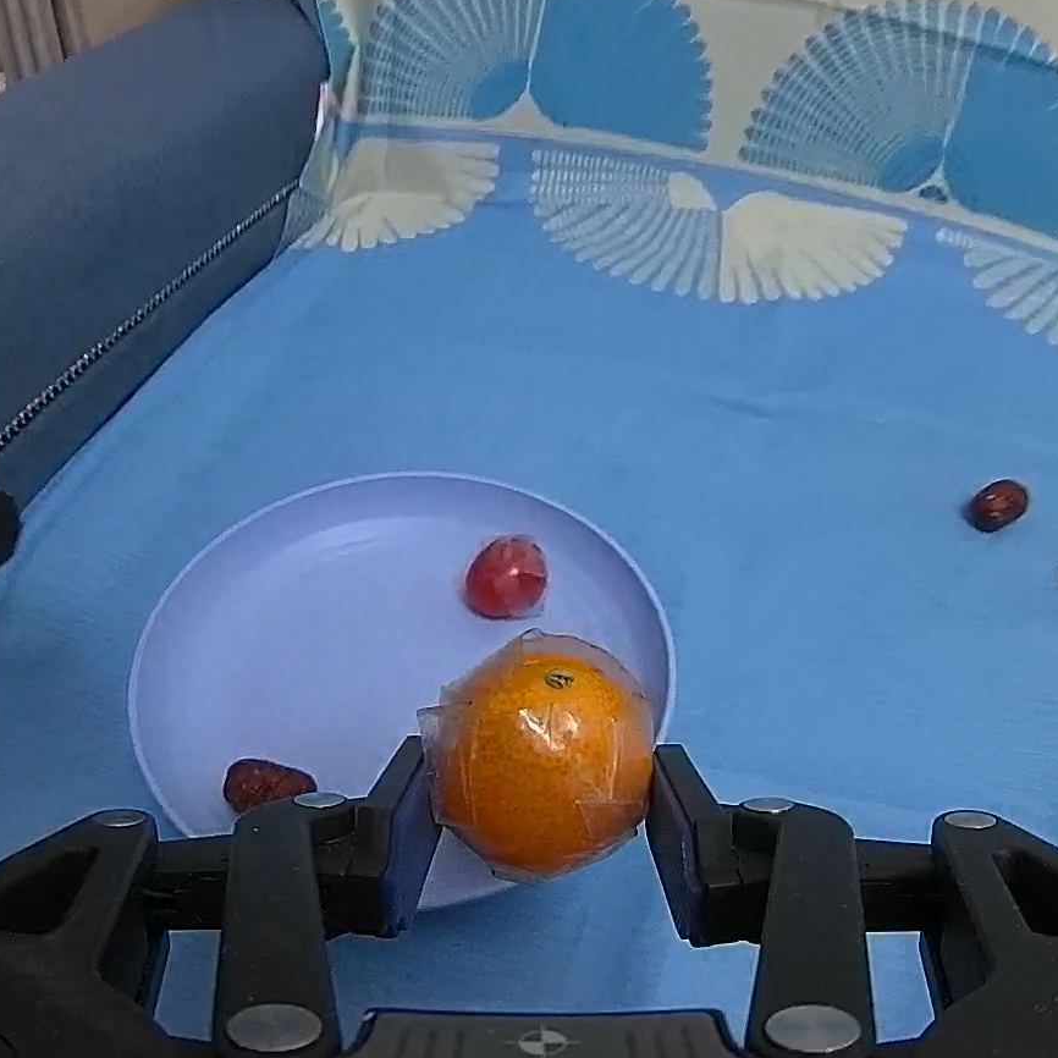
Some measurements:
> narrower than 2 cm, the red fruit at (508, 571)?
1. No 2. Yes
1
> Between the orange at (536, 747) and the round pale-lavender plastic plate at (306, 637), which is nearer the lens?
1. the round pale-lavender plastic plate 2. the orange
2
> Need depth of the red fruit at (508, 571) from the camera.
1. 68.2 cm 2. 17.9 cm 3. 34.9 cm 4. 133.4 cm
3
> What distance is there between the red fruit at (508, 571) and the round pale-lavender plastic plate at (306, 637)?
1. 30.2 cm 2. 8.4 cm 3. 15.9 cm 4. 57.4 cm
2
